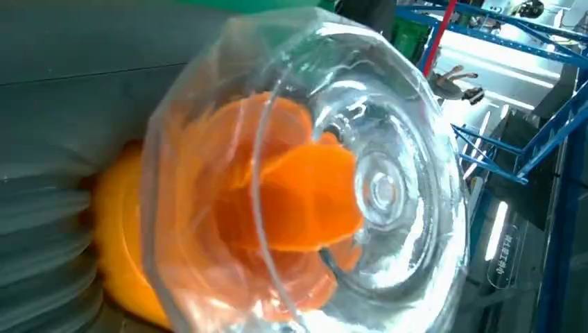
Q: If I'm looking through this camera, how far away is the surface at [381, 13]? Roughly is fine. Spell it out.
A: seventy-one centimetres
